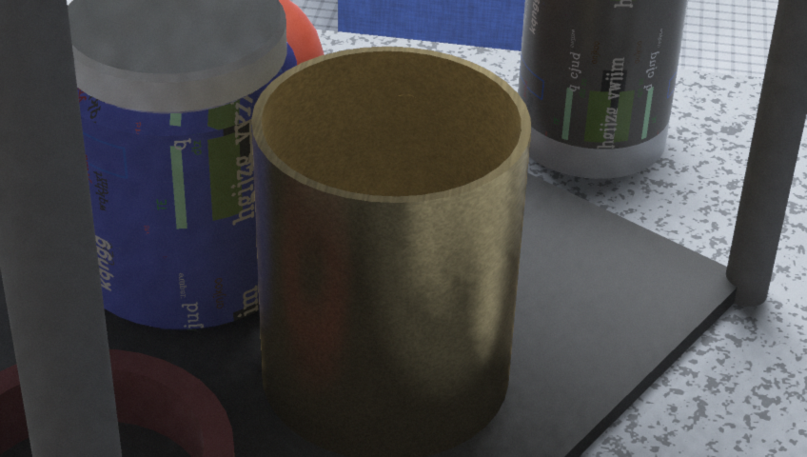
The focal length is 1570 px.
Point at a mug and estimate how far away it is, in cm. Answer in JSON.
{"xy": [388, 272], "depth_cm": 46.4}
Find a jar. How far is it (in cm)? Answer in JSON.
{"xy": [175, 150], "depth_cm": 50.6}
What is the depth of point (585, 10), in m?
0.61
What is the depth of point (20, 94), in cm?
24.5
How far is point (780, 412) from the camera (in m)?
0.55
